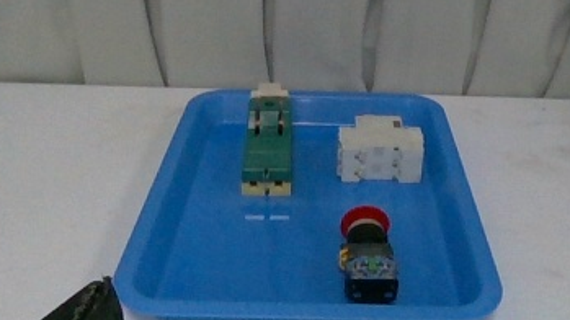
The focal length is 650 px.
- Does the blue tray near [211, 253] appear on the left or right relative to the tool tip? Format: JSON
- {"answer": "left"}
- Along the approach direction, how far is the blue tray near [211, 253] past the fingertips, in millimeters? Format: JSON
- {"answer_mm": 328}
